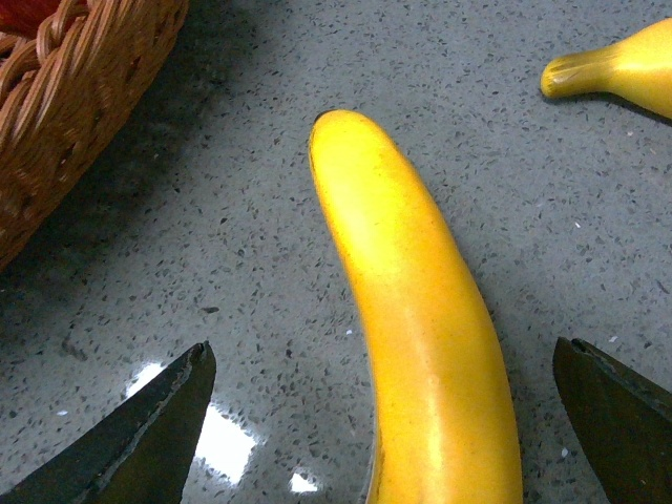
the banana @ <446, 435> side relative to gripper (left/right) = Right.
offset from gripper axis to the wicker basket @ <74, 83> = 9.2 cm to the left / 5.2 cm up.
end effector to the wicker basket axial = 6.6 cm.
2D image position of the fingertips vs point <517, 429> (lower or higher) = Higher.
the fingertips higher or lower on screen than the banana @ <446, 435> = Higher.
